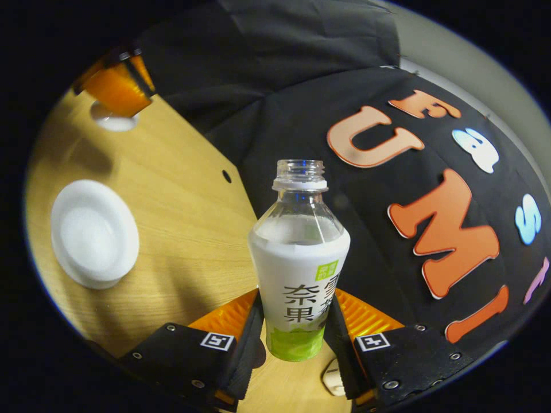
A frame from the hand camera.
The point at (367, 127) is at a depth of 59.7 centimeters.
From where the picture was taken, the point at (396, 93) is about 65.3 centimeters away.
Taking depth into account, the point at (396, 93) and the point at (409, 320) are 116.9 centimeters apart.
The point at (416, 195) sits 44.3 centimeters from the camera.
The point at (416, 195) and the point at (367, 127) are 36.0 centimeters apart.
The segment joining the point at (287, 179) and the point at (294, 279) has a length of 5.8 centimeters.
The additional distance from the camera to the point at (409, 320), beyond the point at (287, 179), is 22.5 centimeters.
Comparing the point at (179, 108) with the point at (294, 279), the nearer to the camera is the point at (294, 279).
